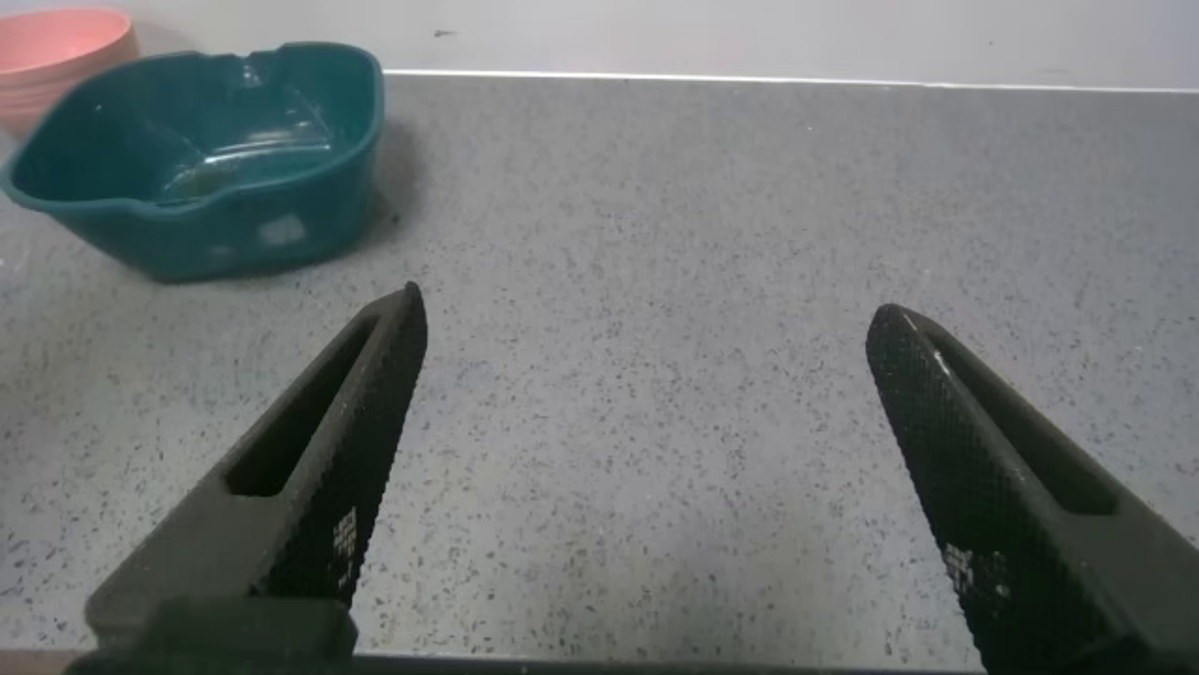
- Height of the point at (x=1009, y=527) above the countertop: 19 centimetres
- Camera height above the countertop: 26 centimetres
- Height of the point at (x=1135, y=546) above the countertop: 19 centimetres
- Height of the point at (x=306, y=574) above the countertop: 19 centimetres
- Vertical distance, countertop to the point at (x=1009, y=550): 18 centimetres
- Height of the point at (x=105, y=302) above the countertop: 0 centimetres
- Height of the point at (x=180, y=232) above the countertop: 5 centimetres
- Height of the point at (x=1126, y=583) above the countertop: 20 centimetres
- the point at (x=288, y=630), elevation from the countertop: 20 centimetres
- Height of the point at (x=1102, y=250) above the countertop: 0 centimetres
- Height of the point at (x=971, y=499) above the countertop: 18 centimetres
